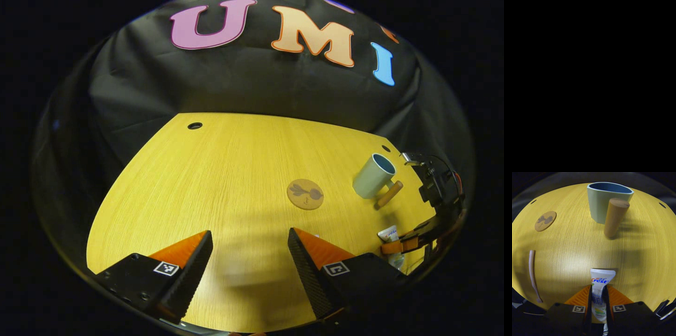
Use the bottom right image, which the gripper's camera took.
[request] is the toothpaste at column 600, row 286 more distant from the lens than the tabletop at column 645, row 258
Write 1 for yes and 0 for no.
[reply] 0
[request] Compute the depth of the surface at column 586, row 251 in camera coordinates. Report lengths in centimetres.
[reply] Somewhere near 15.2 cm.
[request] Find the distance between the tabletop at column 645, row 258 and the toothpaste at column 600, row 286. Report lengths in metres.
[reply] Straight line: 0.128 m.
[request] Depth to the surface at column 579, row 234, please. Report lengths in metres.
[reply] The camera is 0.159 m from the surface at column 579, row 234.
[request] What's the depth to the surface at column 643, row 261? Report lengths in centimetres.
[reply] I'd say 14.3 cm.
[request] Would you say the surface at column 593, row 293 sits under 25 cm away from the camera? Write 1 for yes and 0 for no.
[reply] 1
